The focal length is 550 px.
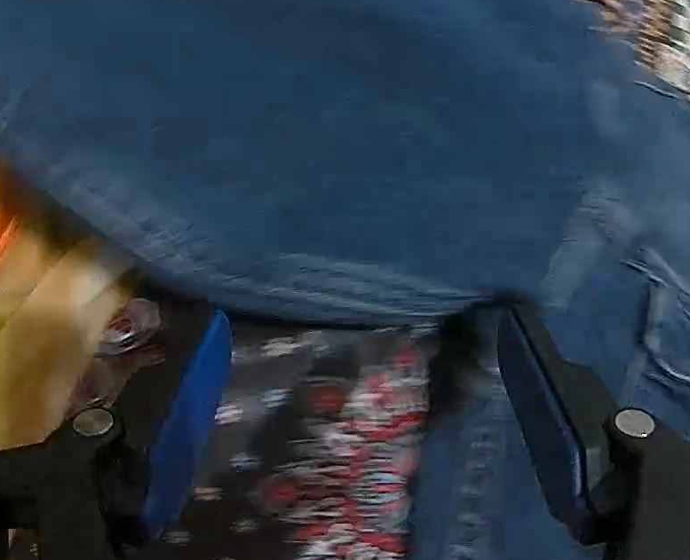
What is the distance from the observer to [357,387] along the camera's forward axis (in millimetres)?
170

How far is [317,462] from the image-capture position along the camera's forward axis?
6.28 inches

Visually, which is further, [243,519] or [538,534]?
[538,534]

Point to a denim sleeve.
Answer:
(204,67)

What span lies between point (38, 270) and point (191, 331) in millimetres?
76

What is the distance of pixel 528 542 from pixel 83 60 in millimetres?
205

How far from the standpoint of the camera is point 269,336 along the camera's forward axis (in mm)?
165

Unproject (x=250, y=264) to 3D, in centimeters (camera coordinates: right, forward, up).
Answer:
(-2.5, 14.3, 0.4)

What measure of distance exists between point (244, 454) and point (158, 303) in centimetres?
5.1

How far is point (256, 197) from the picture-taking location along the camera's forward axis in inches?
5.55

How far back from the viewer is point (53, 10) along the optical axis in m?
0.12

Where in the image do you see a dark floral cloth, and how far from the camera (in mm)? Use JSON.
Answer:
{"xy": [312, 494], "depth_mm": 159}

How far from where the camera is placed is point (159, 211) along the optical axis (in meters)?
0.13

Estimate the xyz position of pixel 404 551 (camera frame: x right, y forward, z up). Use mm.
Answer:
(19, 168, -93)

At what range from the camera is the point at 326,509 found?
6.30 inches

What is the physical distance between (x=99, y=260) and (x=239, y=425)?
0.207 ft

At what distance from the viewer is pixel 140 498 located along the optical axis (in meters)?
0.07

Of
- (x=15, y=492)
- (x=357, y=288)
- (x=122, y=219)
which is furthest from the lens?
(x=357, y=288)
